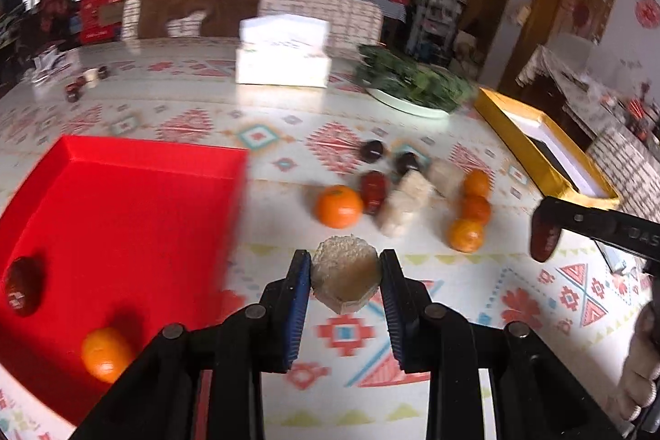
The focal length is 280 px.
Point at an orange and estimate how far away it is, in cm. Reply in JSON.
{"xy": [340, 207], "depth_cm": 21.3}
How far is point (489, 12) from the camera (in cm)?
268.3
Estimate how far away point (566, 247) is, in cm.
27.2
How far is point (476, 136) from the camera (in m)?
0.433
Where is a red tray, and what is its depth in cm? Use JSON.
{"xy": [128, 226], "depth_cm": 17.6}
